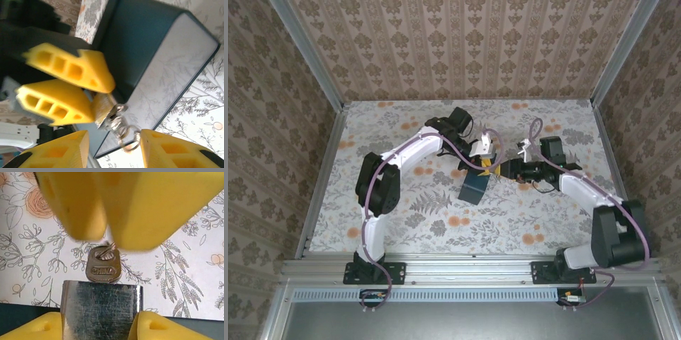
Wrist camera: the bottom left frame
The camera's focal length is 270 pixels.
In the direction the gripper is pointing, how far off is the silver key seen at (104, 264)?

About 1.8 cm

Relative to the gripper's current aim, how far over and up or down is the silver key seen at (104, 264)?

Right 0.2 cm, then up 1.4 cm

